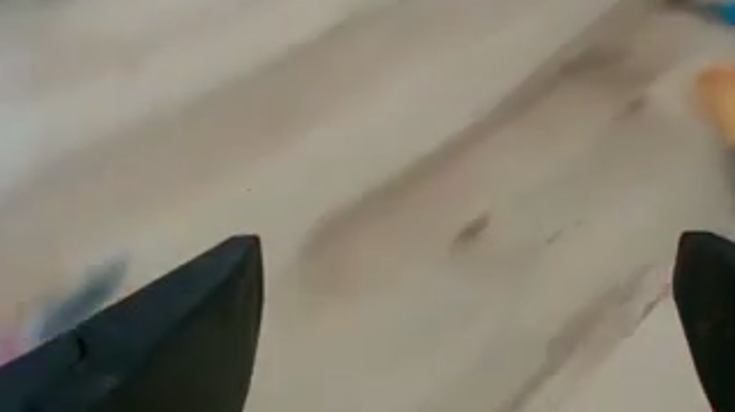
**Which of the spot at pixel (554, 56) or the spot at pixel (139, 212) is the shorter distance from the camera? Format: JSON**
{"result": "spot at pixel (139, 212)"}

**In the actual world, the spot at pixel (372, 102) is how far from the spot at pixel (139, 212) in mm? Format: JSON**
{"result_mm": 133}

**How far away does the spot at pixel (183, 279) sit from the point where this was shot in mm? Format: JSON**
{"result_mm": 90}

**Who's farther from the camera here, the spot at pixel (35, 371) or the spot at pixel (381, 203)? Format: JSON**
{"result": "spot at pixel (381, 203)"}

**Estimate the distance from the camera to the spot at pixel (372, 102). (Unit: mm) Format: JSON**
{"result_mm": 398}

**How far is the spot at pixel (26, 150) from where the picture was taken in mm? Format: JSON**
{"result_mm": 351}

